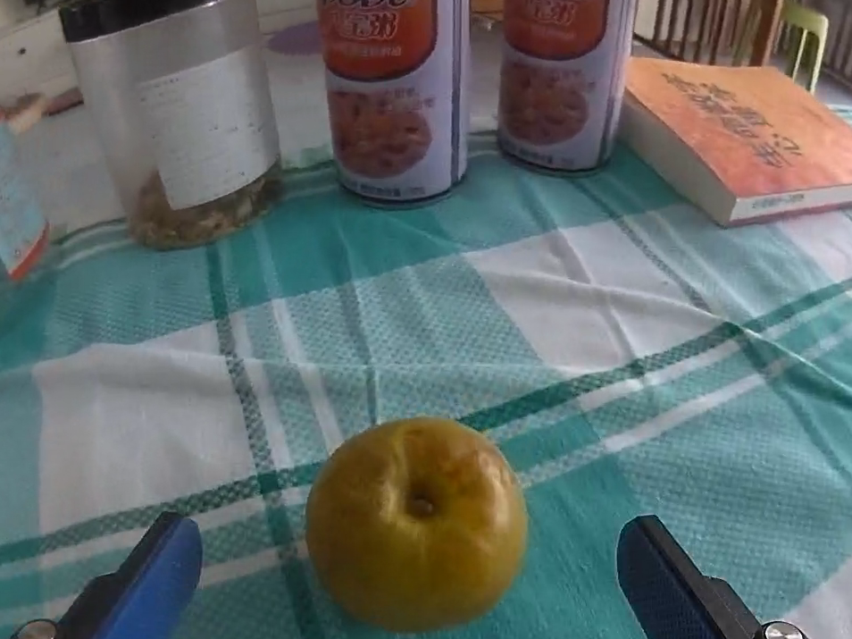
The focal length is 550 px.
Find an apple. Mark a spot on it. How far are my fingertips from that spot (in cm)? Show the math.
Where the fingertips would meet: at (404, 510), depth ≈ 13.1 cm
Apple: at (414, 518), depth ≈ 10.2 cm
Ahead = object depth − fingertip depth = 10.2 − 13.1 = -2.9 cm
Right of the fingertips ≈ 0.2 cm
Down from the fingertips ≈ -0.6 cm
Distance = √(ahead² + right² + down²) = √((-2.9)² + 0.2² + (-0.6)²) = 3.0 cm
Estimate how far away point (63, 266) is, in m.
0.22
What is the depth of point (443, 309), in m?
0.20
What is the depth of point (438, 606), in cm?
10.1
